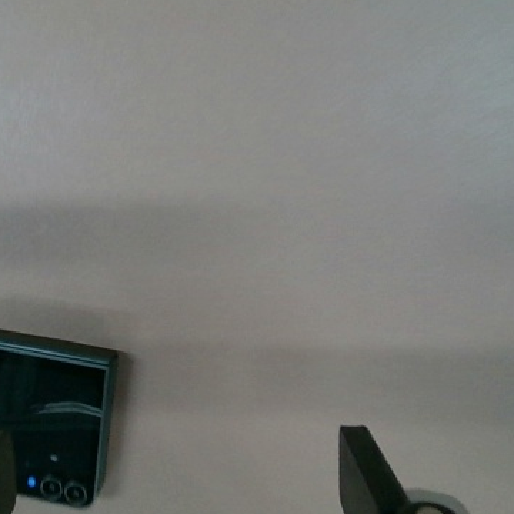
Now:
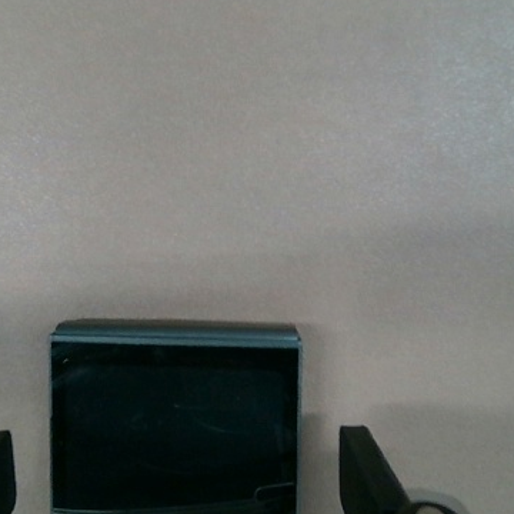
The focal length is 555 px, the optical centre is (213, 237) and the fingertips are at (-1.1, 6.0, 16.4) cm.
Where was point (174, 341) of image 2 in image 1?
[44, 355]
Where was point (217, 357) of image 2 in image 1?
[65, 367]
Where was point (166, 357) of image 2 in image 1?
[38, 362]
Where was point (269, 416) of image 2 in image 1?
[87, 400]
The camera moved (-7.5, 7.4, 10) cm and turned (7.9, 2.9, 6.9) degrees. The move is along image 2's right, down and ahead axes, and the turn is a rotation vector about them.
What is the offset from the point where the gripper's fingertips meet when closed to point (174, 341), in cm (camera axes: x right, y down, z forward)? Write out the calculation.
Same point in image 1: (44, 355)
Lens distortion: small
With the camera's turn undone = (44, 355) rotated by (-7.9, -2.9, -6.9) degrees = (26, 463)
Shift in x = 26 − 174 = -148 px
Pixels from centre = 26 − 213 = -187 px
Depth = (focal length × move right − pixels from centre × move ahead) / shift = (555 × (-7.5) − (-187) × 10) / (-148) = (-4162.5 − (-1870)) / (-148) = -2292.5 / (-148) = 15.5 cm
Right of the camera = (x − centre x) × depth / focal length = (174 − 213) × 15.5 / 555 = -1.1 cm
Down from the camera = (y − centre y) × depth / focal length = (341 − 237) × 15.5 / 555 = 2.9 cm
Offset = (right, down, depth) − fingertips = (-1.1, 2.9, 15.5) − (-1.1, 6.0, 16.4) = (0.0, -3.1, -0.9) cm
Between the fingers? no
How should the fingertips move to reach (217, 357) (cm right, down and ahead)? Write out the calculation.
Same point in image 1: (65, 367)
Lens distortion: small
With the camera's turn undone = (65, 367) rotated by (-7.9, -2.9, -6.9) degrees = (49, 473)
Shift in x = 49 − 217 = -168 px
Pixels from centre = 49 − 213 = -164 px
Depth = (focal length × move right − pixels from centre × move ahead) / shift = (555 × (-7.5) − (-164) × 10) / (-168) = (-4162.5 − (-1640)) / (-168) = -2522.5 / (-168) = 15.0 cm
Right of the camera = (x − centre x) × depth / focal length = (217 − 213) × 15.0 / 555 = 0.1 cm
Down from the camera = (y − centre y) × depth / focal length = (357 − 237) × 15.0 / 555 = 3.2 cm
Offset = (right, down, depth) − fingertips = (0.1, 3.2, 15.0) − (-1.1, 6.0, 16.4) = (1.2, -2.8, -1.4) cm
Between the fingers? no
